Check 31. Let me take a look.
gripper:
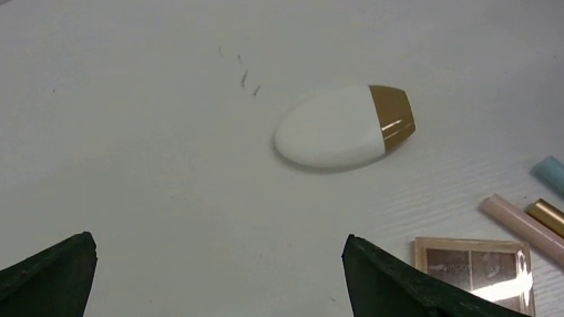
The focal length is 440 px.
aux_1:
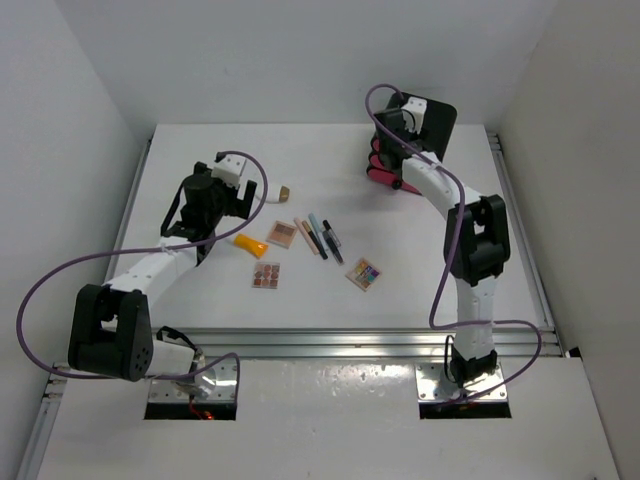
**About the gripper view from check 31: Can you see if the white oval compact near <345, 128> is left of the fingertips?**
No.

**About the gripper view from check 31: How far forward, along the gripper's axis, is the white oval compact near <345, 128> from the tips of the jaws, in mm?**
153 millimeters.

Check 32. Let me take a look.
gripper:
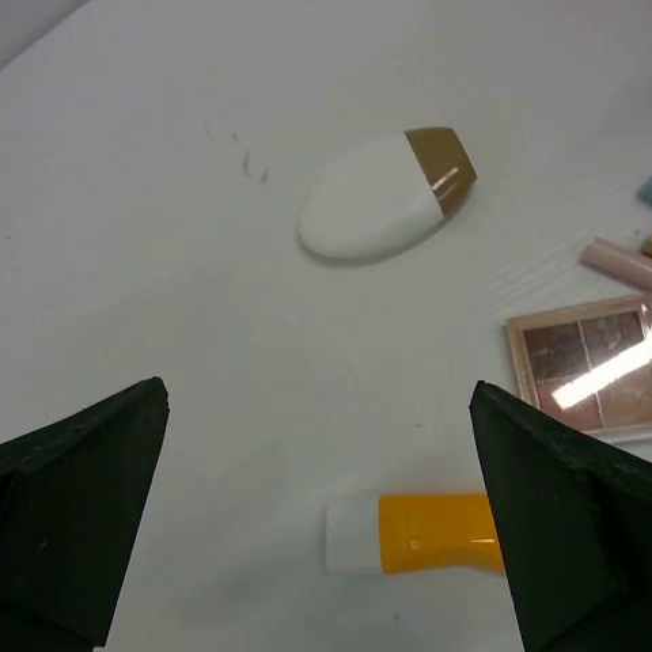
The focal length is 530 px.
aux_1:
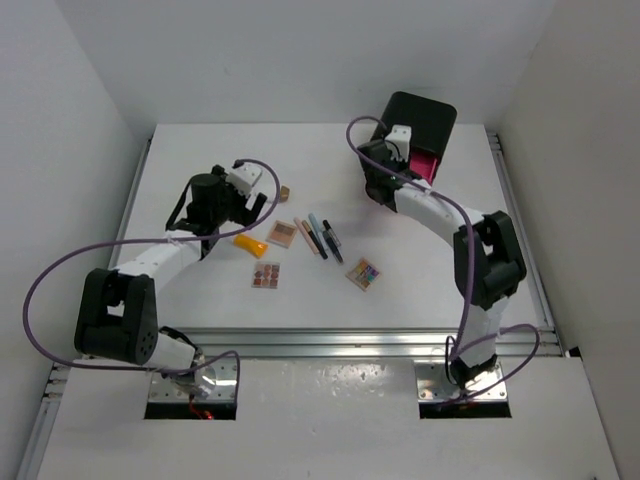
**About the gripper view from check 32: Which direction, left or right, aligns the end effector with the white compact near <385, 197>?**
Right.

